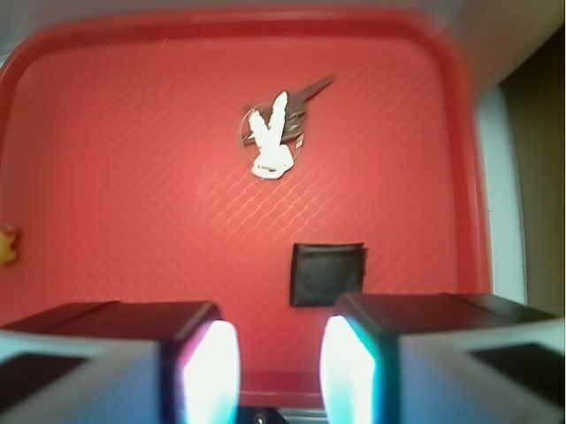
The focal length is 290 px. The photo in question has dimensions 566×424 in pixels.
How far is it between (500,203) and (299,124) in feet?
0.572

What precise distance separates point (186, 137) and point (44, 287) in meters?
0.165

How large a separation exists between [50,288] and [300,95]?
0.251 m

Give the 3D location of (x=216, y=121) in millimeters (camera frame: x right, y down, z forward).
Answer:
(-42, -76, 233)

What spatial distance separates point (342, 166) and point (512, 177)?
0.473 ft

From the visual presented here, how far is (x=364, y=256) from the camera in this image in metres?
0.206

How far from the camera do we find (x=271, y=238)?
0.221 m

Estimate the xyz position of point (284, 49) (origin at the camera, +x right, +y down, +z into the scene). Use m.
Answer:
(0.013, -0.141, 0.241)

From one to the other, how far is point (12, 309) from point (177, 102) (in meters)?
0.217

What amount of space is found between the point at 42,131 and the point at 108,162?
7.3cm

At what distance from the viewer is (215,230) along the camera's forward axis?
0.730 ft

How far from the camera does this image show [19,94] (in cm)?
24.4

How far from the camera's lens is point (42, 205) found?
0.748 feet

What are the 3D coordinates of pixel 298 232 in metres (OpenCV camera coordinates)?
(0.022, 0.012, 0.221)

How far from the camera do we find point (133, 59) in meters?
0.244

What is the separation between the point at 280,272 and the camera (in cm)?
21.8

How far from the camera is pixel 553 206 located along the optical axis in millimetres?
198

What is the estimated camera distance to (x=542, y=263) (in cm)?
20.6
